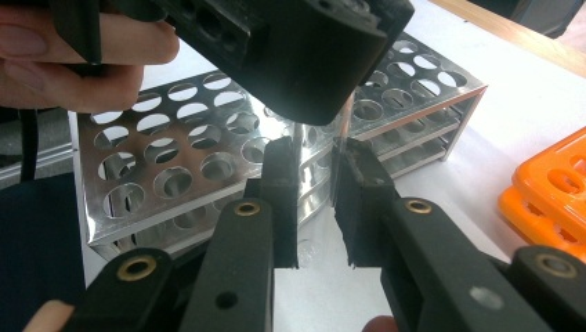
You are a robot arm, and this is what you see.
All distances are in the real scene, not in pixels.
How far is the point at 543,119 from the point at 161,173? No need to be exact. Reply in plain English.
They're about 13 inches apart.
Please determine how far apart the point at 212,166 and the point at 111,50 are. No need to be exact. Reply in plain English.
Just about 3 inches.
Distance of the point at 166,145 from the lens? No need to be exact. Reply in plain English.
Maybe 6 inches.
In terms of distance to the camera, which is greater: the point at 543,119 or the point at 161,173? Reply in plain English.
The point at 543,119 is the farther one.
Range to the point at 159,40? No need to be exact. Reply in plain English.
Approximately 5 inches.
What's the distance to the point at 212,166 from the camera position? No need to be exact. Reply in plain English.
Looks like 6 inches.
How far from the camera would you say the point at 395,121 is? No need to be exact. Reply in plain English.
It's about 7 inches away.
